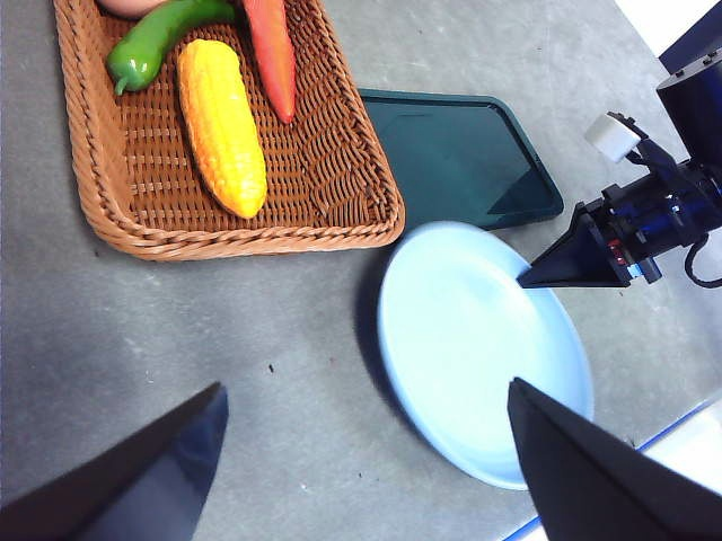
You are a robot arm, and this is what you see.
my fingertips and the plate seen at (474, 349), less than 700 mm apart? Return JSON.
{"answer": true}
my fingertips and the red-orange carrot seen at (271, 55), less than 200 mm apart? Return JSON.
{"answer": false}
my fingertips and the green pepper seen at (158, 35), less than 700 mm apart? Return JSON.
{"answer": true}
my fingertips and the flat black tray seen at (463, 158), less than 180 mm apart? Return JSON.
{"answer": false}
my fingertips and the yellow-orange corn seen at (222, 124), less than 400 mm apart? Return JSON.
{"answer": true}
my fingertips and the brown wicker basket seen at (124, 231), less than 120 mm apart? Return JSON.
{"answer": false}
